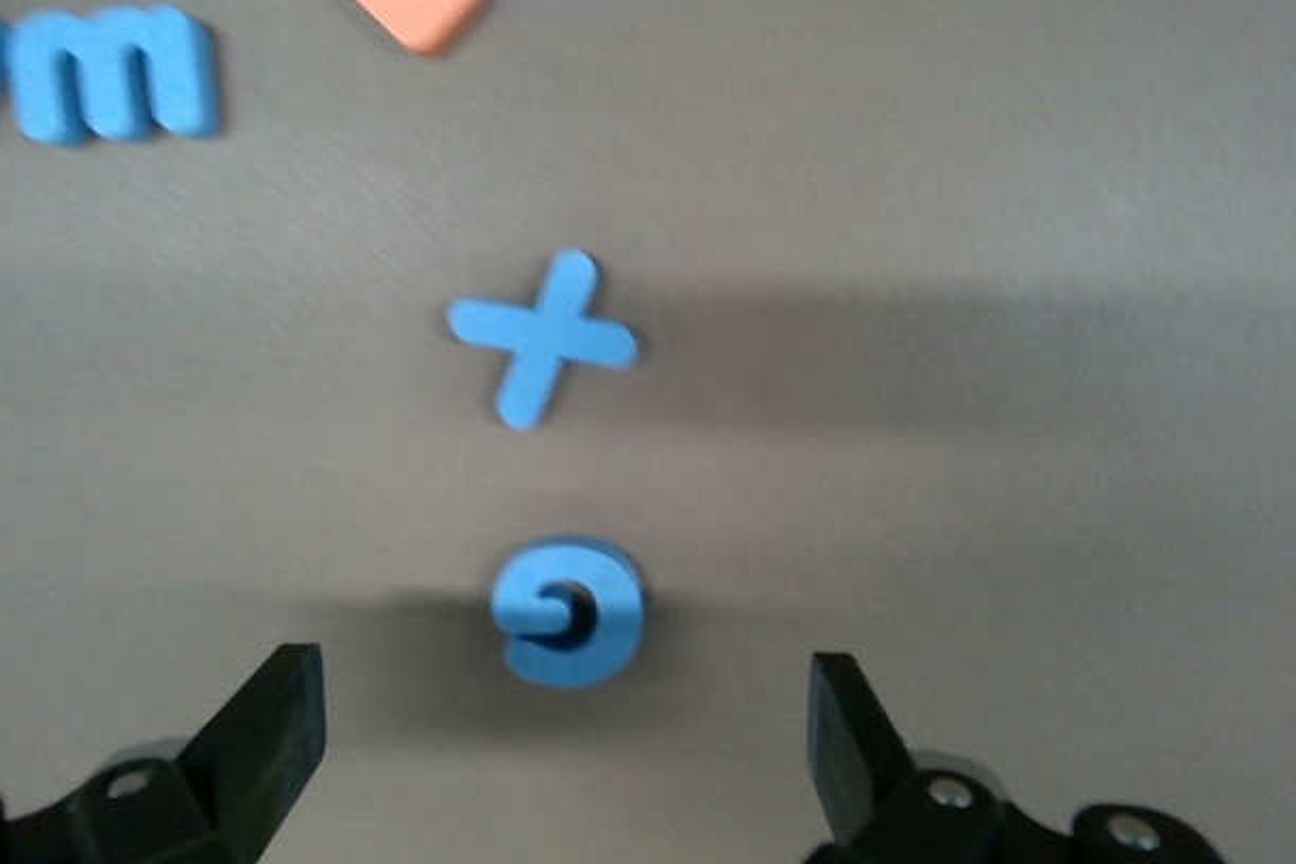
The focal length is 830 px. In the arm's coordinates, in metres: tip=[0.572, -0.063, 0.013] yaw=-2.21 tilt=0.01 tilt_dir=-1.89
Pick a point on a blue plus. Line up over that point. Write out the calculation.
Blue plus: at (549, 336)
Where the gripper would land: (570, 664)
Error right in the image ≈ -0.002 m
Error up in the image ≈ 0.070 m
Image right, in the arm's axes = (cos(yaw), sin(yaw)) = (cos(-2.21), sin(-2.21)) = (-0.597, -0.803)
Image up, in the arm's axes = (-sin(yaw), cos(yaw)) = (0.803, -0.597)
Move = error right · image right + error up · image up = -0.002 · (-0.597, -0.803) + 0.070 · (0.803, -0.597) = (0.057, -0.040) m
New position = tip + move = (0.572, -0.063) + (0.057, -0.040) = (0.629, -0.103) m
Length of the move = √(0.057² + (-0.040)²) = 0.070 m
Lined up before the move (within 0.02 m)? 0.070 ≥ 0.02, so no
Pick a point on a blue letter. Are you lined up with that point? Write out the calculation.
Blue letter: at (80, 71)
Where the gripper would land: (570, 664)
Error right in the image ≈ -0.096 m
Error up in the image ≈ 0.126 m
Image right, in the arm's axes = (cos(yaw), sin(yaw)) = (cos(-2.21), sin(-2.21)) = (-0.597, -0.803)
Image up, in the arm's axes = (-sin(yaw), cos(yaw)) = (0.803, -0.597)
Move = error right · image right + error up · image up = -0.096 · (-0.597, -0.803) + 0.126 · (0.803, -0.597) = (0.158, 0.002) m
New position = tip + move = (0.572, -0.063) + (0.158, 0.002) = (0.730, -0.061) m
Length of the move = √(0.158² + 0.002²) = 0.158 m
Lined up (within 0.02 m)? 0.158 ≥ 0.02, so no
